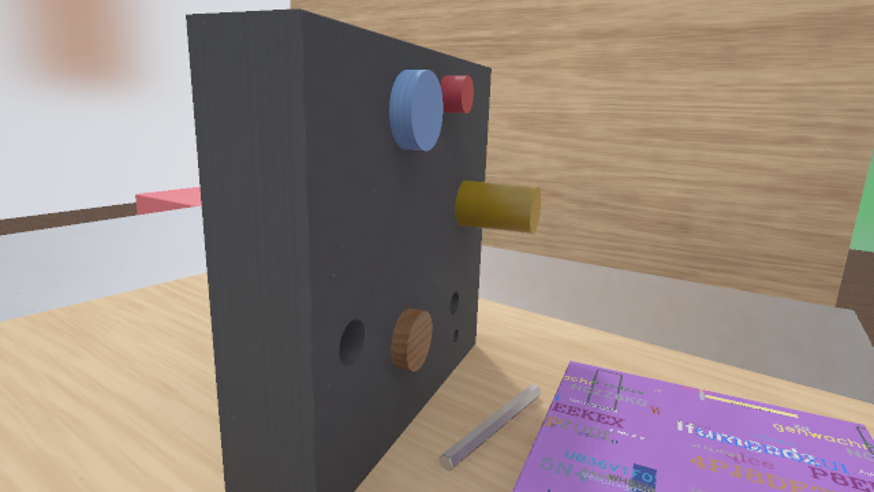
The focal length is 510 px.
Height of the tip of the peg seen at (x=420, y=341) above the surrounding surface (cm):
0.8
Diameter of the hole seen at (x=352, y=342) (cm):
1.9
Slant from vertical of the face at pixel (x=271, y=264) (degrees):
0
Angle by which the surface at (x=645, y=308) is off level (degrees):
0
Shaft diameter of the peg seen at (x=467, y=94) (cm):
1.8
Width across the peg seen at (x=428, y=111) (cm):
3.3
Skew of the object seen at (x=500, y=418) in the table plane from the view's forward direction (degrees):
38
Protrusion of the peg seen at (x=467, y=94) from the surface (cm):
1.1
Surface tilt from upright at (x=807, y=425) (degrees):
90
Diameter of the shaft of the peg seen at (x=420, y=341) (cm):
2.9
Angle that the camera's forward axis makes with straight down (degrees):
75
